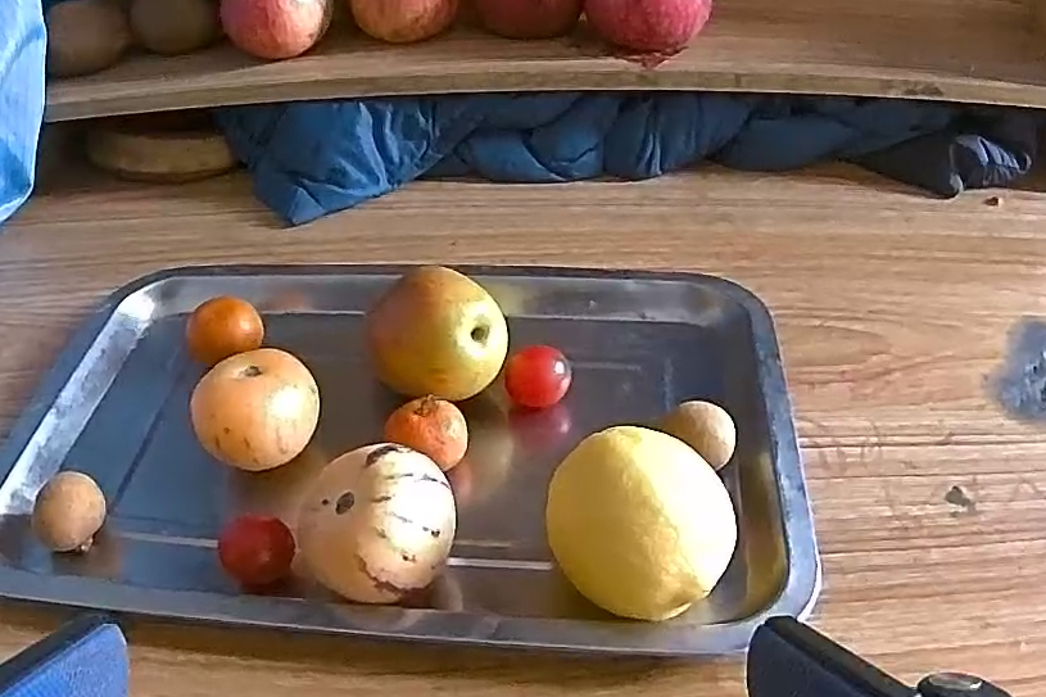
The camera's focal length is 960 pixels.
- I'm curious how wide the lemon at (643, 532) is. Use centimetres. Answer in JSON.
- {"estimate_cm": 5.9}
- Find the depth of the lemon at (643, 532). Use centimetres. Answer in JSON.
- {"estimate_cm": 26.3}
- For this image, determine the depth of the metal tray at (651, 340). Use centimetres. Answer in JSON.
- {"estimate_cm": 39.9}
